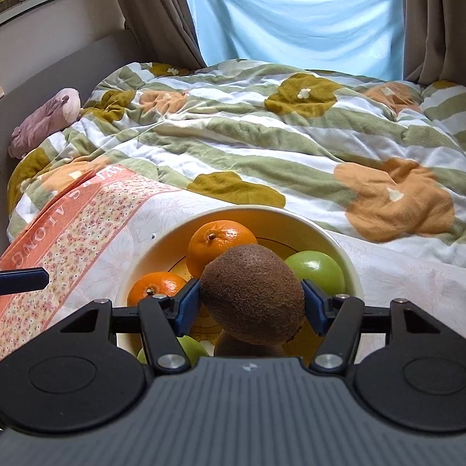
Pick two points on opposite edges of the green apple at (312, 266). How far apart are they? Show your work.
Physical size ≈ 4.6 cm
Edge pixels: (291, 254), (346, 286)
Size in the image = √((346 − 291)² + (286 − 254)²) = 64 px
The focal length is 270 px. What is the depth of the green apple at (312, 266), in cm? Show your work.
Distance from the camera = focal length × physical size / size in the image = 270 × 4.6 / 64 = 19.4 cm
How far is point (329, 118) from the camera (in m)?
0.678
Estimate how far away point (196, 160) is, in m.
0.737
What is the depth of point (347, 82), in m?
0.918
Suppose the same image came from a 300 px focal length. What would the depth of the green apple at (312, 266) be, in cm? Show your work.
Distance from the camera = focal length × physical size / size in the image = 300 × 4.6 / 64 = 21.6 cm
